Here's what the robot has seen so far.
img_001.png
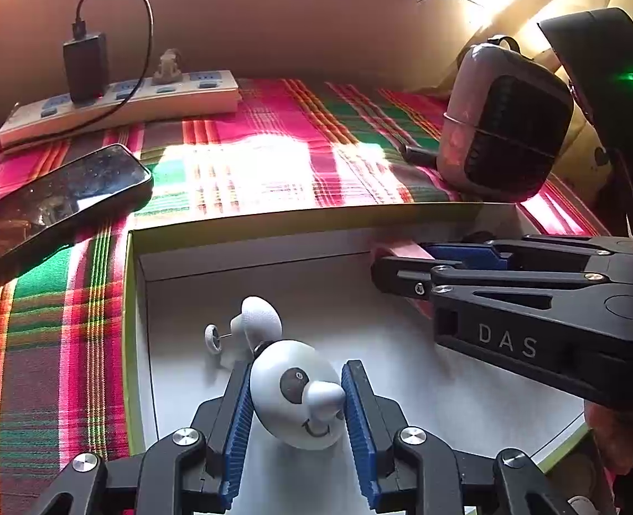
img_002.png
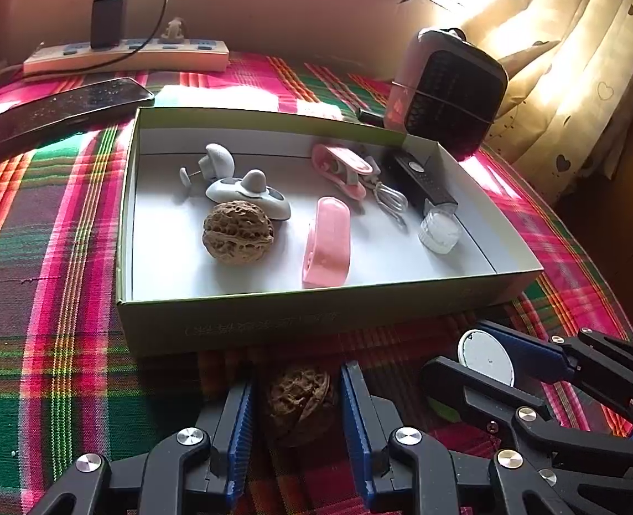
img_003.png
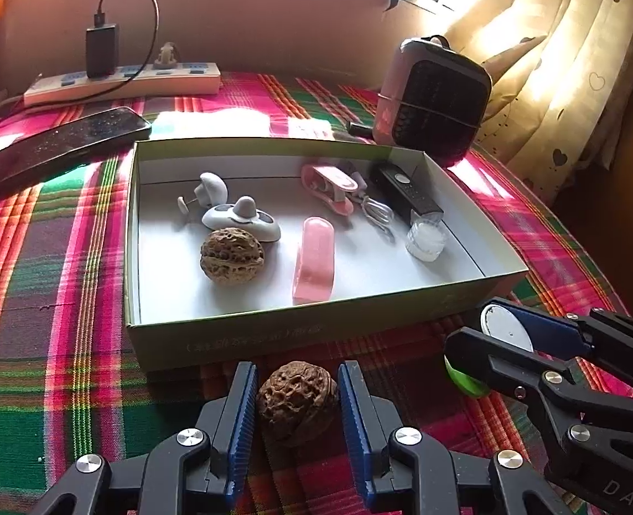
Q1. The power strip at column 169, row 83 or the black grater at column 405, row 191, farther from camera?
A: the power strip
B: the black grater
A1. A

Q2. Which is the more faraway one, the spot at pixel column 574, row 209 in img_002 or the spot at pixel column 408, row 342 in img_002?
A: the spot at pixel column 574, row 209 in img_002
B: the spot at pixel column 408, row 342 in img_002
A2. A

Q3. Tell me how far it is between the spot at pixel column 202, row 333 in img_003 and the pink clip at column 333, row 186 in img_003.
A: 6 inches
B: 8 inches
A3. A

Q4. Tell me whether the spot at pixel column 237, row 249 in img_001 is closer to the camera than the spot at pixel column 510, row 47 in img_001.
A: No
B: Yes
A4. B

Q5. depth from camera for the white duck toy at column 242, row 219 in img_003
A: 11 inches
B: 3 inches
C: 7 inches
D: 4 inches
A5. C

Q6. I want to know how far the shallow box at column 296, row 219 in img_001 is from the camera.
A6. 6 inches

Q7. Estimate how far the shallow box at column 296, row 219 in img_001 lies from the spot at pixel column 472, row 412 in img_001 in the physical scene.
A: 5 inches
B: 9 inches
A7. A

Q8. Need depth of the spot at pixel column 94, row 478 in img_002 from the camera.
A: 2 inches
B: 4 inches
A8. A

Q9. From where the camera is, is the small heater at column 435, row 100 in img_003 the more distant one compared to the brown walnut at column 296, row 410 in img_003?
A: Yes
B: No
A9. A

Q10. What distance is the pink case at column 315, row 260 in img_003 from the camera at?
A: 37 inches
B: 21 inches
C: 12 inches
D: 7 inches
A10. D

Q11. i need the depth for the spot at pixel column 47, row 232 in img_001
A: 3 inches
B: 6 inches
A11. B

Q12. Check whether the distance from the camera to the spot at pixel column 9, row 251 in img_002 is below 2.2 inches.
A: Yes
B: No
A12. B

